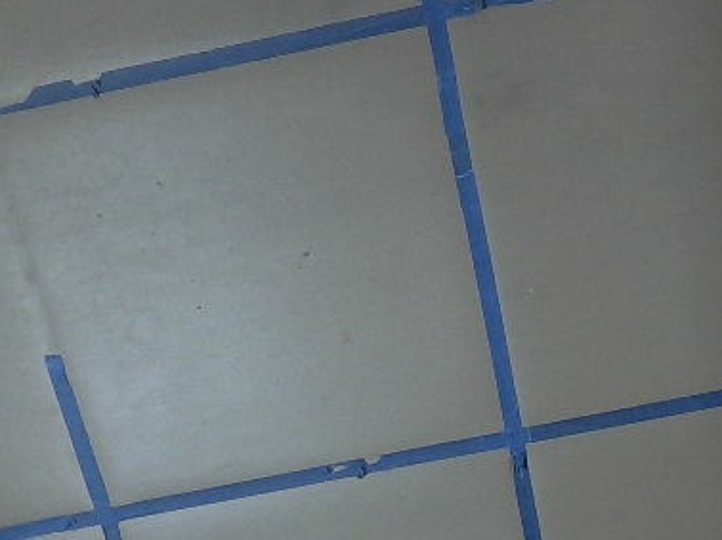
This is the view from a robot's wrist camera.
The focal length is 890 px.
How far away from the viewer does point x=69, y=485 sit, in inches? Point x=69, y=485 sits about 21.3 inches away.
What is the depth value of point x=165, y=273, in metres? Roughly 0.507 metres from the viewpoint.
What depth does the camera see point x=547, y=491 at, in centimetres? Point x=547, y=491 sits about 51.5 centimetres away.
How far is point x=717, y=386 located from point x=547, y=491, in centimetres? Close to 11.7 centimetres.
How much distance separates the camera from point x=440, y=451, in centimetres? The camera is 51.5 centimetres from point x=440, y=451.
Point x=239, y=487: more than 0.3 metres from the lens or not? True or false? True.
